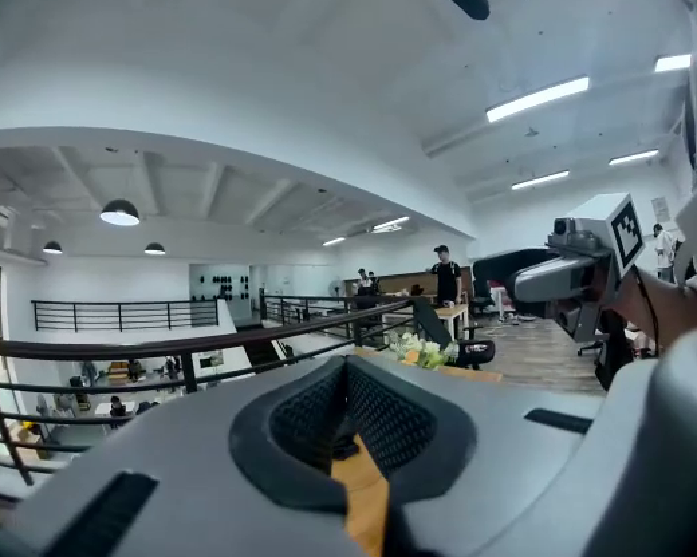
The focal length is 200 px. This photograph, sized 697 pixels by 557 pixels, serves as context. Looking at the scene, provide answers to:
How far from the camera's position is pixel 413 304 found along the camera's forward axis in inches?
91.00

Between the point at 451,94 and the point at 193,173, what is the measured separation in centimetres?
484.1

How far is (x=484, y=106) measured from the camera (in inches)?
84.68

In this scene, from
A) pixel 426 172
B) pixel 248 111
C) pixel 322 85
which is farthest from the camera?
pixel 426 172

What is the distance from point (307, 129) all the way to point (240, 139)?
2.185 feet

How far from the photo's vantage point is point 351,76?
183.3 cm

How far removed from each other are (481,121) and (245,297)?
27.964 feet

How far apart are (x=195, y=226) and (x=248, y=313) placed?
12.237 ft

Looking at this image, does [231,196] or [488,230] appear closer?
[231,196]

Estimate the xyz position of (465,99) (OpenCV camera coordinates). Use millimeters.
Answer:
(1778, -2582, 2095)

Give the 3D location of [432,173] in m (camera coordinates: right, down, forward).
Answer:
(1.600, -1.952, 3.369)

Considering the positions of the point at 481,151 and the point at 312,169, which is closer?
the point at 312,169

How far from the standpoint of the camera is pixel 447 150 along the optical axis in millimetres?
3104

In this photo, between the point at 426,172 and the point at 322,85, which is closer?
the point at 322,85

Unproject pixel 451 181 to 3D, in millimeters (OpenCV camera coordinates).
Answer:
(2405, -2210, 4113)

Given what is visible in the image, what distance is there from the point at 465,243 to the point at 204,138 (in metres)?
6.287

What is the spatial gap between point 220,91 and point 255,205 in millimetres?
4573

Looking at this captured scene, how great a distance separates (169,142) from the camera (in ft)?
2.628

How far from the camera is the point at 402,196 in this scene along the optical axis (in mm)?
2441

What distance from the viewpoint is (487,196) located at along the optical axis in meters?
4.878

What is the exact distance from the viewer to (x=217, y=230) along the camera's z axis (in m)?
5.709

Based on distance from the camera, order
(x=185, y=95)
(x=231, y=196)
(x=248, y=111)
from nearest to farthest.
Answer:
(x=185, y=95) → (x=248, y=111) → (x=231, y=196)

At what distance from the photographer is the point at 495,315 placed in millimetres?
4851
